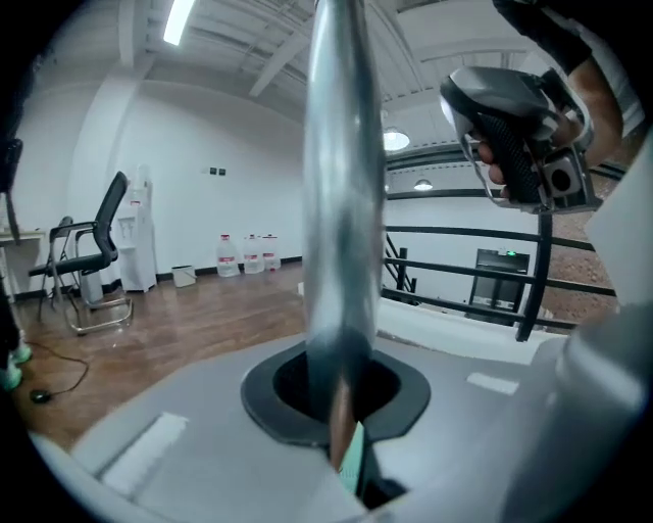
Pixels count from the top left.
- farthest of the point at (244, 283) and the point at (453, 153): point at (244, 283)
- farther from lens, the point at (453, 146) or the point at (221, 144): point at (221, 144)
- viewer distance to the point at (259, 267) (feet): 6.3
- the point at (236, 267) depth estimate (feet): 5.7
